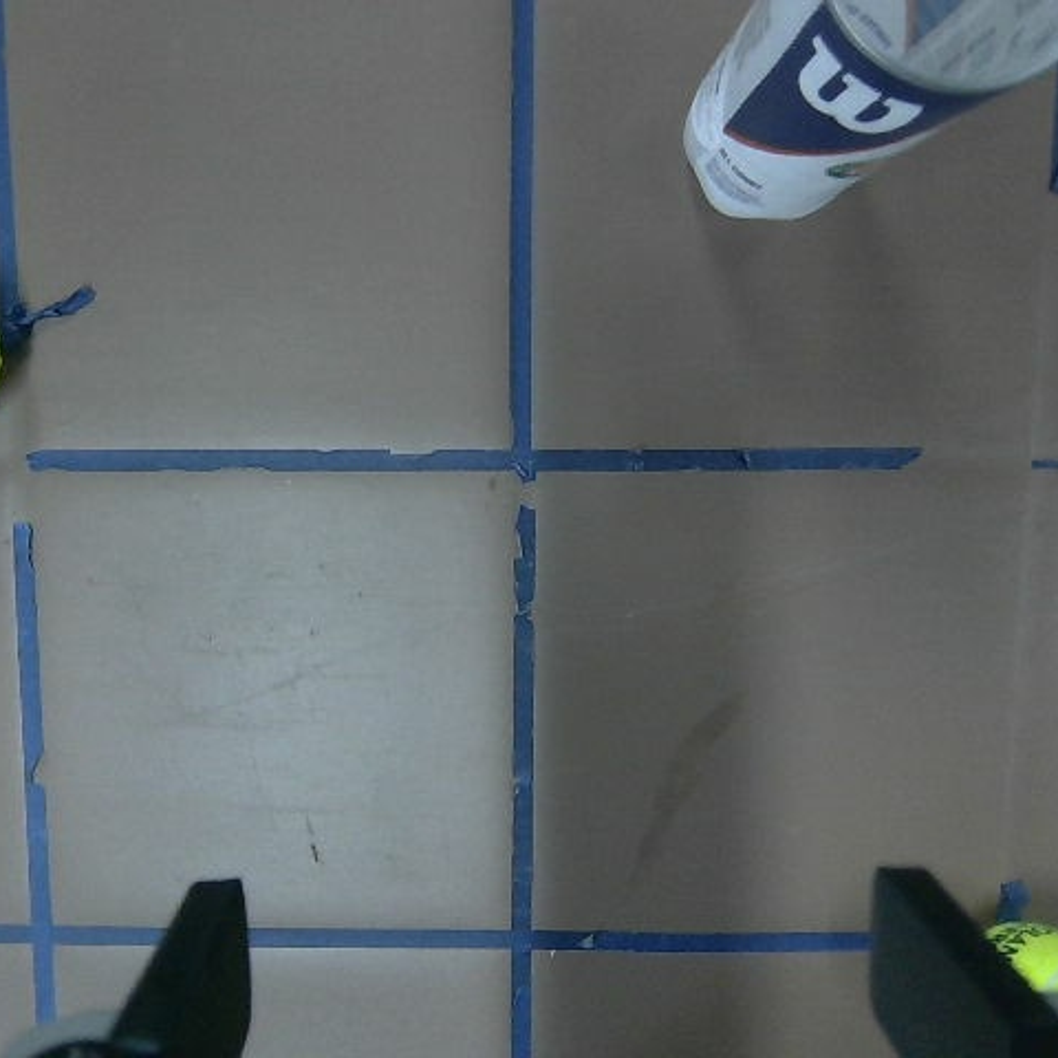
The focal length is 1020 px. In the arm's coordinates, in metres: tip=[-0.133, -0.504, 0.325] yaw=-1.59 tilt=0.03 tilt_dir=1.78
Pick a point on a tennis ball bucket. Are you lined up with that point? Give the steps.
Tennis ball bucket: pixel (845, 98)
Going straight down, the gripper lands at: (516, 575)
Error right in the picture ≈ 0.092 m
Error up in the picture ≈ 0.164 m
Picture right, in the arm's axes = (cos(yaw), sin(yaw)) = (cos(-1.59), sin(-1.59)) = (-0.019, -1.000)
Picture up, in the arm's axes = (-sin(yaw), cos(yaw)) = (1.000, -0.019)
Move = error right × picture right + error up × picture up = 0.092 × (-0.019, -1.000) + 0.164 × (1.000, -0.019) = (0.162, -0.095) m
Target = tip + move = (-0.133, -0.504) + (0.162, -0.095) = (0.029, -0.599) m
Distance to move = √(0.162² + (-0.095)²) = 0.188 m
Lined up (within 0.02 m)? 0.188 ≥ 0.02, so no
